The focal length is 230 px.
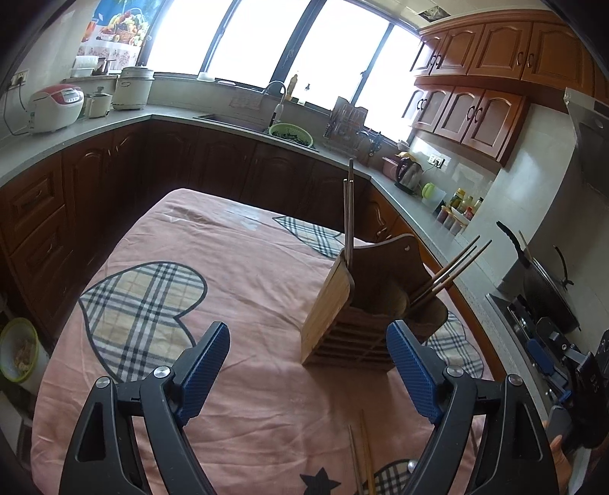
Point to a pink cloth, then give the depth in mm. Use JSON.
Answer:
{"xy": [247, 297], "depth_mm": 376}

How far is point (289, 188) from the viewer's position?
1.535 m

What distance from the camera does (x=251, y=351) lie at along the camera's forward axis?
302 millimetres

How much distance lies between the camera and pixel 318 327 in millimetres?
298

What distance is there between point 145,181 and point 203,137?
1.809 feet

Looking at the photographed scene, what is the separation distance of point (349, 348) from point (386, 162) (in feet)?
6.822

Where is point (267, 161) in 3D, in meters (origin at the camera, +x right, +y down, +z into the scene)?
(-0.259, -0.637, 1.400)

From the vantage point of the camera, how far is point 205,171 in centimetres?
138.3

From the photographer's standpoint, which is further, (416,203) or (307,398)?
(416,203)

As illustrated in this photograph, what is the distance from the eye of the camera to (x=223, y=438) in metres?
0.194

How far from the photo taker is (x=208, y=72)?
1.652 metres

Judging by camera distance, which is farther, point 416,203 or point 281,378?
point 416,203

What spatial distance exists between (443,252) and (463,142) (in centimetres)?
84.0

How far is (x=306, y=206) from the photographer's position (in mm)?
1630

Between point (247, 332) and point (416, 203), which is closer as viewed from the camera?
point (247, 332)

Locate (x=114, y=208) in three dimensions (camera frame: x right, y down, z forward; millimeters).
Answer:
(-1263, -341, 1133)

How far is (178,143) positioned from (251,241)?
1257 mm

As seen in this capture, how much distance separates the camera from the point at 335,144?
6.231 ft
